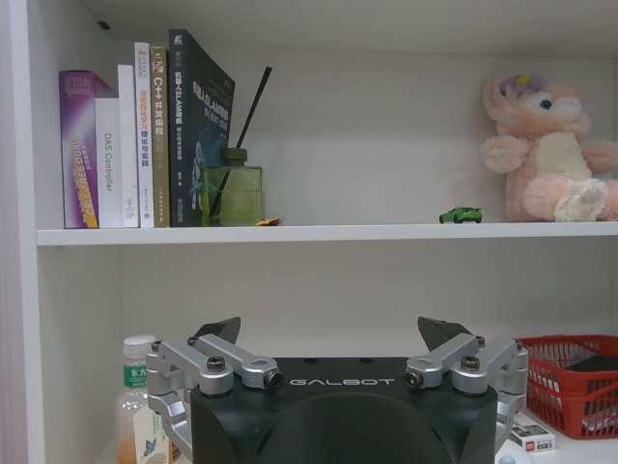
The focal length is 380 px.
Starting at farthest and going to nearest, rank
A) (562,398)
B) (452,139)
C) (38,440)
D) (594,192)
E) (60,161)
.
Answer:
(452,139), (562,398), (594,192), (60,161), (38,440)

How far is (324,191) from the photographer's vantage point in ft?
2.310

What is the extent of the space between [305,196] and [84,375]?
44.5 centimetres

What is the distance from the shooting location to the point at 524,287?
75.2 cm

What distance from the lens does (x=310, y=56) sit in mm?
689

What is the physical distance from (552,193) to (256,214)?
44.1 centimetres

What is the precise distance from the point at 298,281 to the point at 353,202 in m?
0.180

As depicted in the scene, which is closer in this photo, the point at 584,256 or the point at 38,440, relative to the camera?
the point at 38,440

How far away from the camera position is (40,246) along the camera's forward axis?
43.5 centimetres

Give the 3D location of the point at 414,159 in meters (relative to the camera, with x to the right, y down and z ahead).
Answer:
(0.198, -0.147, 0.719)

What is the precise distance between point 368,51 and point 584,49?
41.0 cm

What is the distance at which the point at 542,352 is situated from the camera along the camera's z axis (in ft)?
2.452

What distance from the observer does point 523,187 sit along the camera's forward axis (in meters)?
0.635

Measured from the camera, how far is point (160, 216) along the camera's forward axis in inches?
19.43

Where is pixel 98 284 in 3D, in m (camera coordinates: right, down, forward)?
(-0.327, 0.073, 0.581)

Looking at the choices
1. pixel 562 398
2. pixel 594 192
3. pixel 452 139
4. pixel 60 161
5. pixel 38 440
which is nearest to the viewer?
pixel 38 440

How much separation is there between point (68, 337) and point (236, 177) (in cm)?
31.1

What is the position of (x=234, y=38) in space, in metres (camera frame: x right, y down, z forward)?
(-0.131, -0.342, 0.648)

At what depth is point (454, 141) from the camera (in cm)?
72.6

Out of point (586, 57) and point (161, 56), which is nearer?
point (161, 56)

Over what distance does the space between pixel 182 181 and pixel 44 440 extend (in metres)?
0.346

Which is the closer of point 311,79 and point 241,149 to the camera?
point 241,149

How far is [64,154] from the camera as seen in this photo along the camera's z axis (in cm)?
48.6
